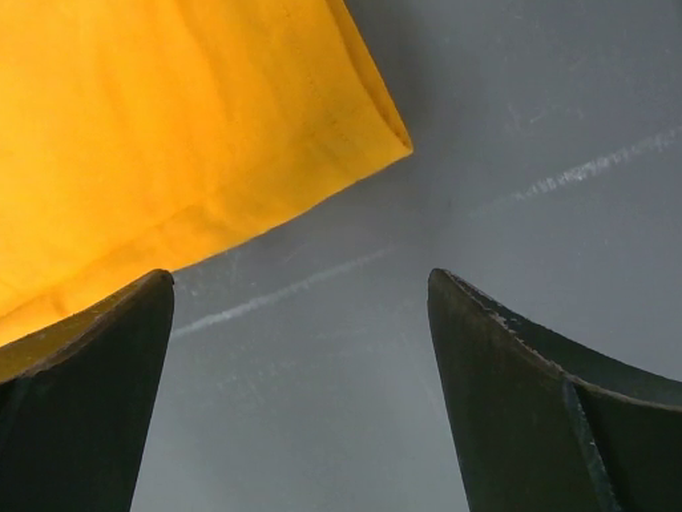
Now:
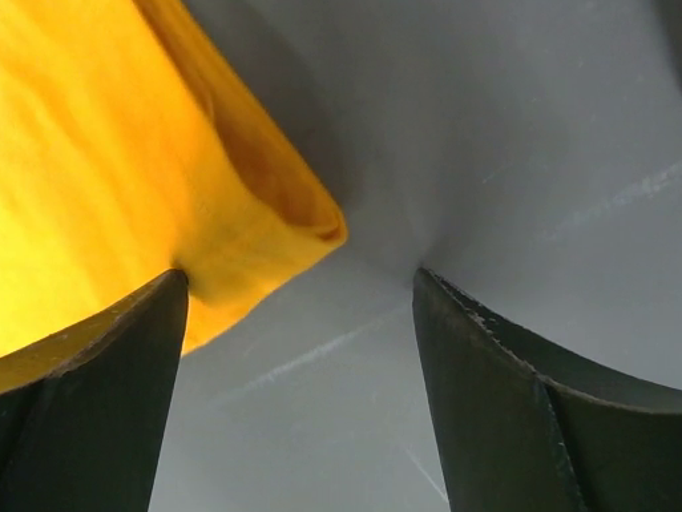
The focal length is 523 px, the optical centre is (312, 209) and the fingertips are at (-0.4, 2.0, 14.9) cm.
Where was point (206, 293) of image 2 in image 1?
[282, 182]
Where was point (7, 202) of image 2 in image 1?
[103, 83]
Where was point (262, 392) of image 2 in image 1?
[294, 299]
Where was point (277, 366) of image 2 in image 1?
[312, 274]
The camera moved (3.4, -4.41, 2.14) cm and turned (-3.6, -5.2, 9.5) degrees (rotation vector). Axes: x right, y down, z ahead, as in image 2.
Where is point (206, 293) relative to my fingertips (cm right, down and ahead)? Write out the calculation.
Same point in image 1: (282, 182)
Lens distortion: small
Without the rotation = (282, 182) rotated by (3.6, 5.2, -9.5) degrees = (322, 151)
Disparity in y = 151 − 293 = -142 px
Pixels from centre = 151 − 209 = -58 px
Depth = (focal length × move down − pixels from centre × move ahead) ÷ disparity = (523 × (-4.41) − (-58) × 2.14) ÷ (-142) = (-2306.43 − (-124.12)) ÷ (-142) = -2182.31 ÷ (-142) = 15.4 cm
Right of the camera = (x − centre x) × depth ÷ focal length = (206 − 312) × 15.4 ÷ 523 = -3.1 cm
Down from the camera = (y − centre y) × depth ÷ focal length = (293 − 209) × 15.4 ÷ 523 = 2.5 cm
From the fingertips = (right, down, depth) − fingertips = (-3.1, 2.5, 15.4) − (-0.4, 2.0, 14.9) = (-2.7, 0.5, 0.5) cm
Between the fingers? maybe
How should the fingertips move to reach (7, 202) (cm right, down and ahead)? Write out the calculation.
Same point in image 1: (103, 83)
Lens distortion: small
Without the rotation = (103, 83) rotated by (3.6, 5.2, -9.5) degrees = (133, 85)
Disparity in x = 133 − 7 = 126 px
Pixels from centre = 133 − 312 = -179 px
Depth = (focal length × move right − pixels from centre × move ahead) ÷ disparity = (523 × 3.4 − (-179) × 2.14) ÷ 126 = (1778.2 − (-383.06)) ÷ 126 = 2161.26 ÷ 126 = 17.2 cm
Right of the camera = (x − centre x) × depth ÷ focal length = (7 − 312) × 17.2 ÷ 523 = -10.0 cm
Down from the camera = (y − centre y) × depth ÷ focal length = (202 − 209) × 17.2 ÷ 523 = -0.2 cm
From the fingertips = (right, down, depth) − fingertips = (-10.0, -0.2, 17.2) − (-0.4, 2.0, 14.9) = (-9.6, -2.2, 2.3) cm
Between the fingers? no
